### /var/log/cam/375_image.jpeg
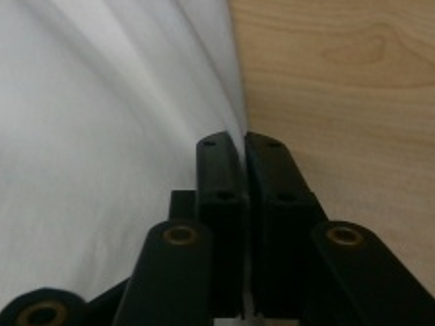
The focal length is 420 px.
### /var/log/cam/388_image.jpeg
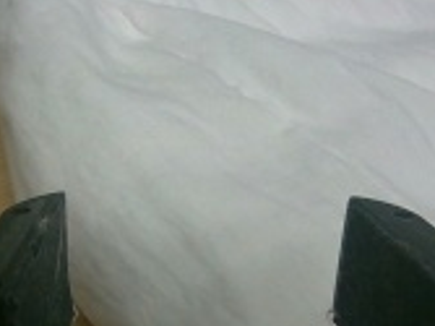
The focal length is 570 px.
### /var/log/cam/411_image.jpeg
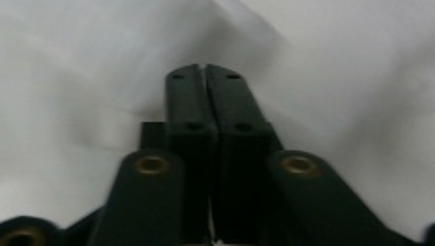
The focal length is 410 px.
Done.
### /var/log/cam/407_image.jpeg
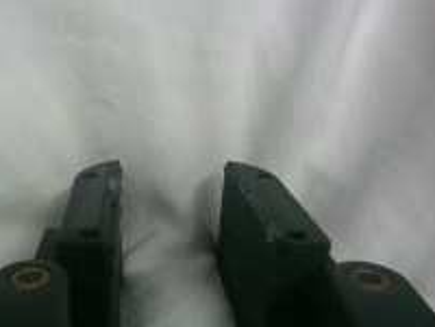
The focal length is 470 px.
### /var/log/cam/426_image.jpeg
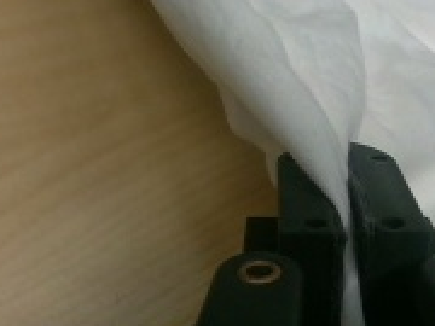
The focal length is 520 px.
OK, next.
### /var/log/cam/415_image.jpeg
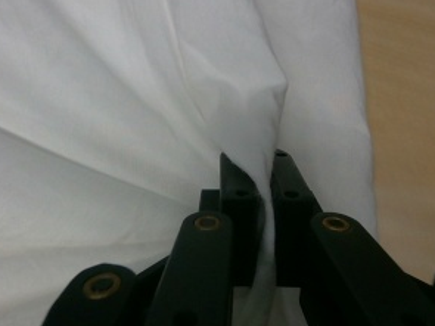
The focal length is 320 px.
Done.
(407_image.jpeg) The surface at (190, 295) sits 0.109 metres from the camera.
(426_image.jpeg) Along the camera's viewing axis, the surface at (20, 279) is 0.187 metres out.
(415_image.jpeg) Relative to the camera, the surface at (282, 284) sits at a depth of 0.081 metres.
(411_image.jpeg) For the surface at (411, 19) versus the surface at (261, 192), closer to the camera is the surface at (261, 192).
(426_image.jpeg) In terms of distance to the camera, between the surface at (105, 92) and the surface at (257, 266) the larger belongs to the surface at (105, 92).
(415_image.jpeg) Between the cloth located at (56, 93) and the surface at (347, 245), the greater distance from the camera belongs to the cloth located at (56, 93).
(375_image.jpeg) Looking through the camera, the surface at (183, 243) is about 0.069 metres away.
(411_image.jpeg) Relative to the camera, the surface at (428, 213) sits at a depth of 0.137 metres.
